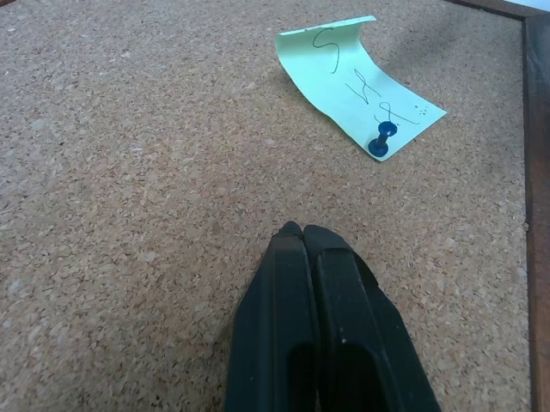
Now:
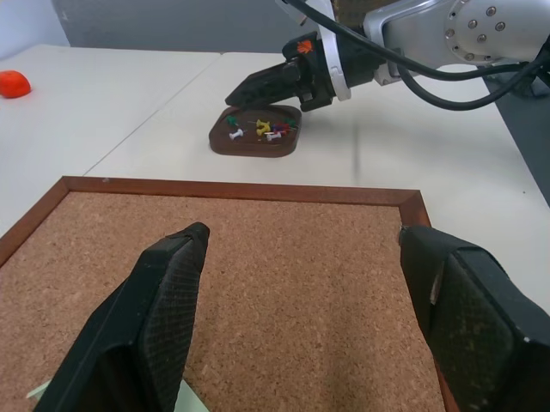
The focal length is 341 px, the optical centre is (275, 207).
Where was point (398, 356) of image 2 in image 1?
[487, 110]
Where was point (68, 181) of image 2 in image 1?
out of view
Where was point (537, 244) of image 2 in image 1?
out of view
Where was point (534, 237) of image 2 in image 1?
out of view
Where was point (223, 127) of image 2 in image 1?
out of view
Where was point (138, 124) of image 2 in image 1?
out of view
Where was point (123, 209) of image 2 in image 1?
out of view
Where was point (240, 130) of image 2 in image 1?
out of view
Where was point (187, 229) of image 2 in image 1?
on the gripper
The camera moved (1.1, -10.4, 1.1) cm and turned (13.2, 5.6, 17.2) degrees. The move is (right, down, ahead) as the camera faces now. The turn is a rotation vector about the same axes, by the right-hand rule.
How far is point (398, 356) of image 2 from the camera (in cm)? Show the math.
In image 1: (487, 110)
Lens distortion: small
With the camera's turn undone = (487, 110) rotated by (-13.2, -5.6, -17.2) degrees = (411, 145)
Shift in y = 145 − 356 = -211 px
Pixels from centre = 145 − 207 = -62 px
Depth = (focal length × move down − pixels from centre × move ahead) ÷ shift = (341 × (-10.4) − (-62) × 1.1) ÷ (-211) = (-3546.4 − (-68.2)) ÷ (-211) = -3478.2 ÷ (-211) = 16.5 cm
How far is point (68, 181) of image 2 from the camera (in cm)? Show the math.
In image 1: out of view, so can't triangulate
Depth ≈ 28.1 cm
